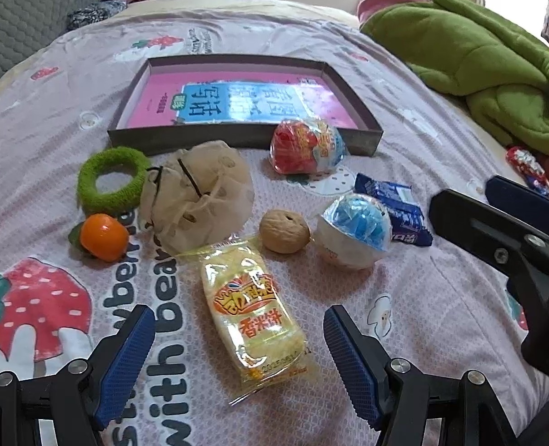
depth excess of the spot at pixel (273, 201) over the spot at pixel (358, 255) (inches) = 2.8
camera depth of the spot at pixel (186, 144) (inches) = 10.4
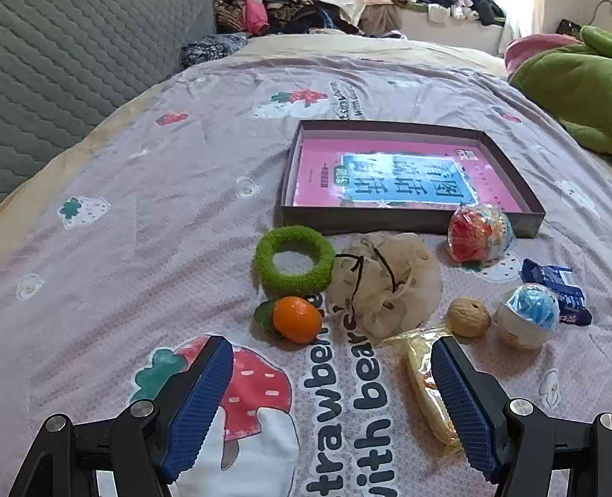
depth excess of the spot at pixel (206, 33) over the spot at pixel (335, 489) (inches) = 46.1
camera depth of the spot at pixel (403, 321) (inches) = 9.0
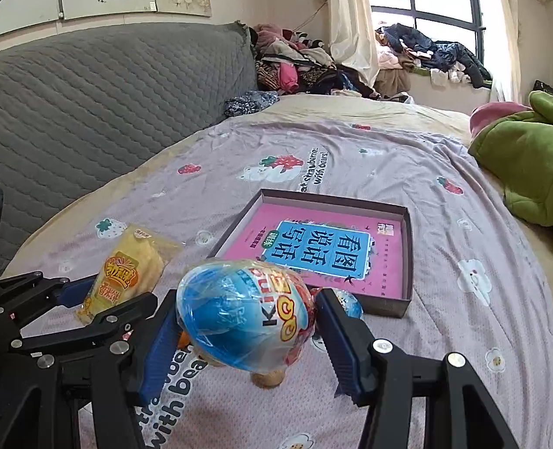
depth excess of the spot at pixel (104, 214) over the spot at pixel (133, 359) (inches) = 18.8
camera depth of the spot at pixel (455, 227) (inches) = 17.4
